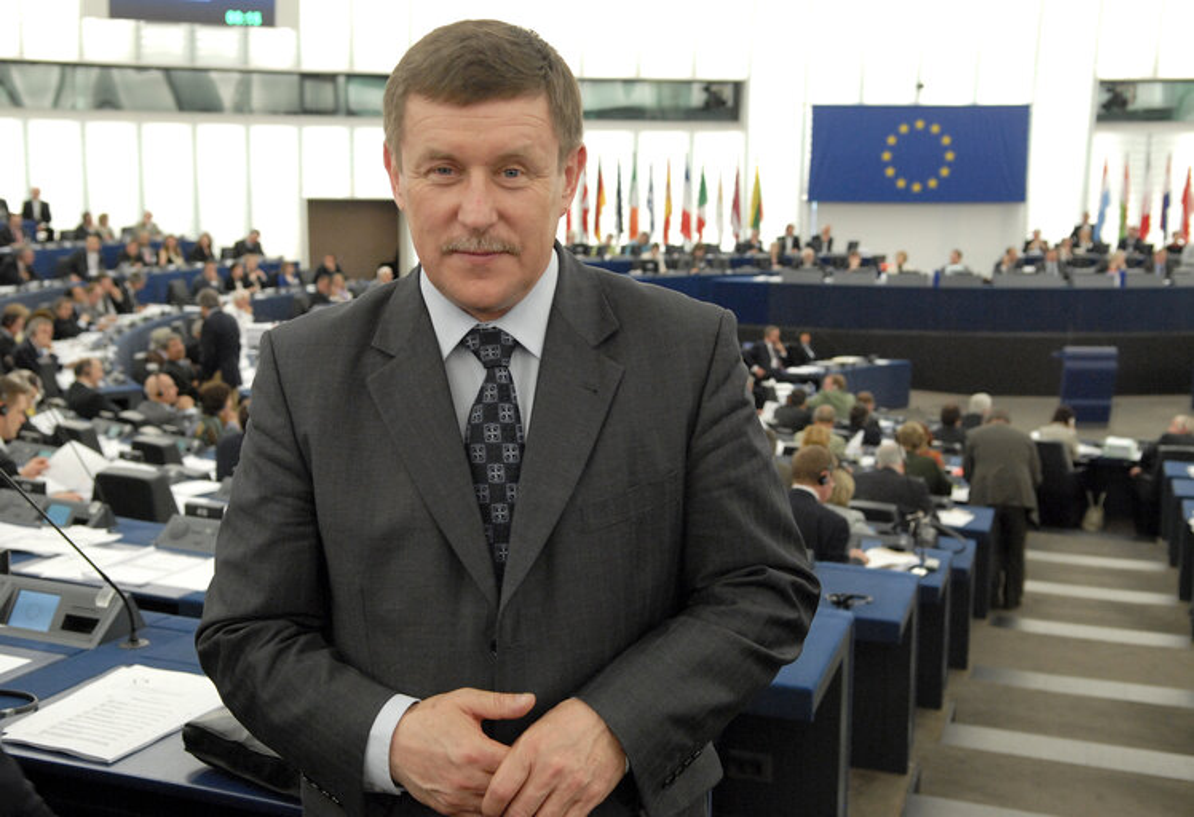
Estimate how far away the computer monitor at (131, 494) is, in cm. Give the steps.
Edge pixels: (93, 489), (175, 498)
Physical size ≈ 34.3 cm
Size in the image = √((175 - 93)² + (498 - 489)²) = 82 px
Focal length ≈ 1200 px
Distance from the camera = focal length · physical size / size in the image = 1200 · 34.3 / 82 = 502.0 cm
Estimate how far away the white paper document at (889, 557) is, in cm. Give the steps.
Edge pixels: (866, 556), (920, 561)
Physical size ≈ 26.7 cm
Size in the image = √((920 - 866)² + (561 - 556)²) = 54 px
Distance from the camera = focal length · physical size / size in the image = 1200 · 26.7 / 54 = 593.3 cm
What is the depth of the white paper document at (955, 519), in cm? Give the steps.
Edge pixels: (936, 515), (974, 515)
Physical size ≈ 24.3 cm
Size in the image = 974 - 936 = 38 px
Distance from the camera = focal length · physical size / size in the image = 1200 · 24.3 / 38 = 767.4 cm
